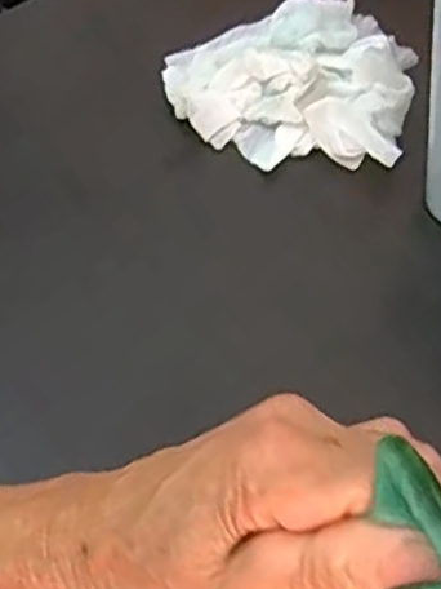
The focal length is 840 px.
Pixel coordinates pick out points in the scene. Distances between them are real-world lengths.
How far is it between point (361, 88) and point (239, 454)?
0.779ft

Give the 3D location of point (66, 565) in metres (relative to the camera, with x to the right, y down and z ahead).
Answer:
(-0.046, 0.080, 0.248)

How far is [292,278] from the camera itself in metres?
0.434

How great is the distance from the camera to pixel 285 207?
0.421 meters

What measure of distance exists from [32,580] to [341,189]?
241mm

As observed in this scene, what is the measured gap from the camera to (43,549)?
9.94 inches

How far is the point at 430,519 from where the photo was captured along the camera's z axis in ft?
0.666

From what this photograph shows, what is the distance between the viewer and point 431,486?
8.04 inches

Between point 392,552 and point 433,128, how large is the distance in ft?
0.659

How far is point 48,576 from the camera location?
25.0 cm

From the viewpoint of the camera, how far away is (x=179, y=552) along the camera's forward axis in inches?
8.85

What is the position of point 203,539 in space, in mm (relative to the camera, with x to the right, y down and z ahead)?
(-5, 66, 224)

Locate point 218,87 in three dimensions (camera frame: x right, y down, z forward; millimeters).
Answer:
(0, -98, 412)

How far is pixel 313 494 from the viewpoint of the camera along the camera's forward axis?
218 millimetres

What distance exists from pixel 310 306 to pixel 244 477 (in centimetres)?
22.3

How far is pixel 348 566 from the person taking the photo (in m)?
0.217
